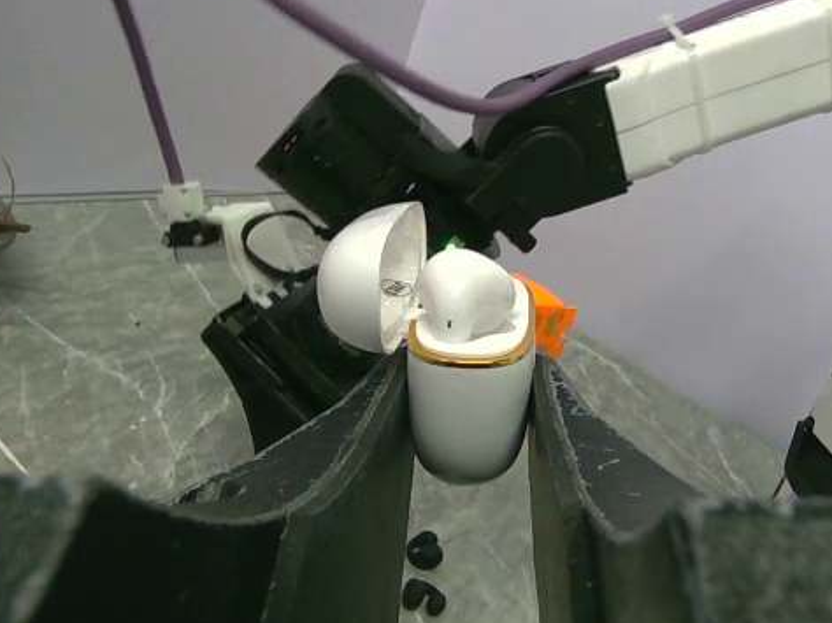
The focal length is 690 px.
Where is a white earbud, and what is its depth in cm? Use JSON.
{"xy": [466, 293], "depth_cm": 11.6}
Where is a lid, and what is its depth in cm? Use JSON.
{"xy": [372, 262], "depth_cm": 12.5}
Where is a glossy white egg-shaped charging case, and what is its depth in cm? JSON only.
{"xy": [469, 386], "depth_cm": 11.4}
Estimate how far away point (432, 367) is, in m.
0.114
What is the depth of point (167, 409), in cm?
48.2
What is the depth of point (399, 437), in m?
0.114
